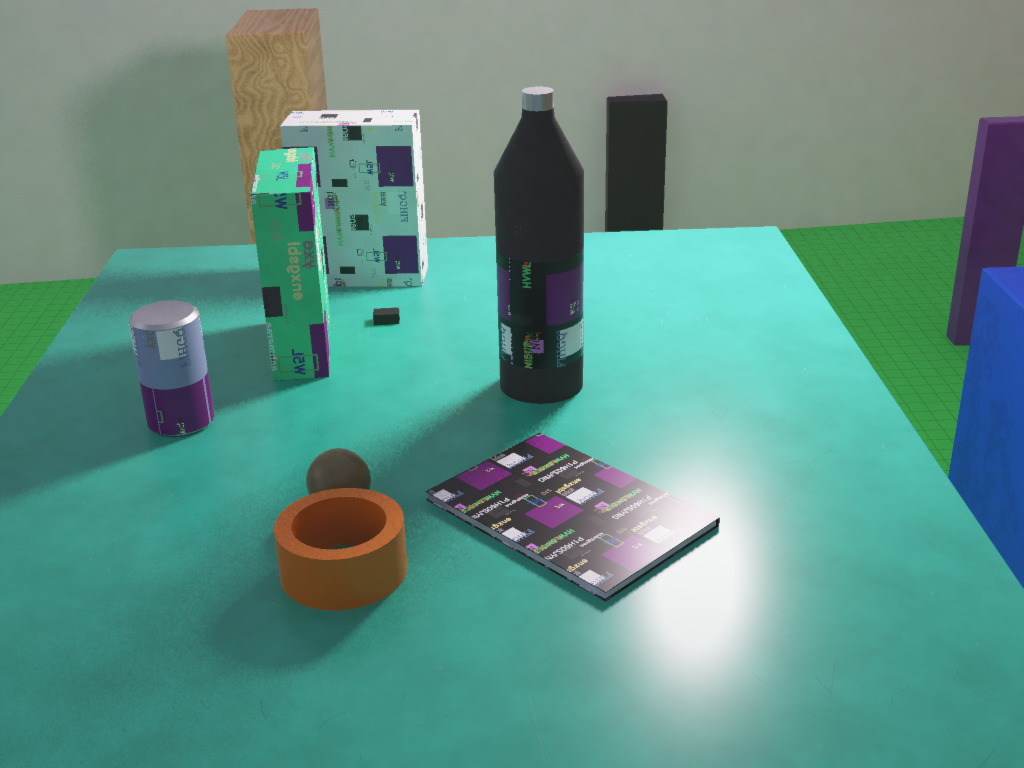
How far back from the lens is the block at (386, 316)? 1.43 metres
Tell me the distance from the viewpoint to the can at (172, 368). 1.17 metres
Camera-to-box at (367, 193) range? 1.49 metres
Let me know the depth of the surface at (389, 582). 0.97 metres
